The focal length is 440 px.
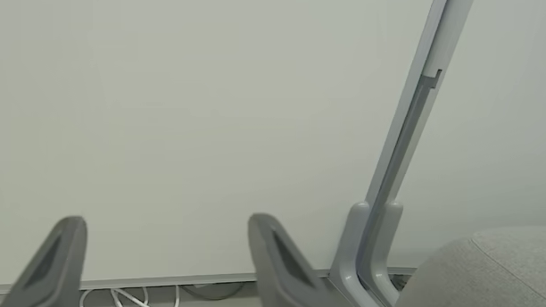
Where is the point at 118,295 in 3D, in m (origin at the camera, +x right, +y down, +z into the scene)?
(-0.307, 0.286, 0.815)

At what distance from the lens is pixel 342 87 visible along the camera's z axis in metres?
0.780

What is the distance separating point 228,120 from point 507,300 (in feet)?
1.451

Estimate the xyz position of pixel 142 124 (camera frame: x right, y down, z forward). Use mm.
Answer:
(-202, -47, 662)

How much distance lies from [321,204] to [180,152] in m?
0.307

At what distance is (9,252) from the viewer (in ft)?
2.121

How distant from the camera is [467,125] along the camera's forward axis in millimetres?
921

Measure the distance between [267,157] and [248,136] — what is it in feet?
0.189

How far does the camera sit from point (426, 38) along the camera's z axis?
0.810 metres

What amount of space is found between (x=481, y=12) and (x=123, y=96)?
0.613m

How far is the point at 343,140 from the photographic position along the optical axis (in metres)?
0.825

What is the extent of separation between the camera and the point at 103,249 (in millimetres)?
714

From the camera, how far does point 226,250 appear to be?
32.31 inches

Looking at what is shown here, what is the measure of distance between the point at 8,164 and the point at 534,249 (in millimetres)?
722

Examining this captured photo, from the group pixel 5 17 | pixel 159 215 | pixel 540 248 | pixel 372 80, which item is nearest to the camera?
pixel 5 17

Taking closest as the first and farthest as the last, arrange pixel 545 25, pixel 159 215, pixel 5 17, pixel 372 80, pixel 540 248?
pixel 5 17 → pixel 540 248 → pixel 159 215 → pixel 372 80 → pixel 545 25

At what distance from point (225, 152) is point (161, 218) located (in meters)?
0.161

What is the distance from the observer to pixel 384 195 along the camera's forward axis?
92.4 cm

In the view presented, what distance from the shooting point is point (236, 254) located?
0.833 m

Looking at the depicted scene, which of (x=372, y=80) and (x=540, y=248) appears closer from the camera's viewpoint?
(x=540, y=248)

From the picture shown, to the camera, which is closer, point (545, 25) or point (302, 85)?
point (302, 85)

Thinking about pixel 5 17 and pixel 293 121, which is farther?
pixel 293 121

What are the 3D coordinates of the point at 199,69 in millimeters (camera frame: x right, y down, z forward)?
(-112, -129, 668)
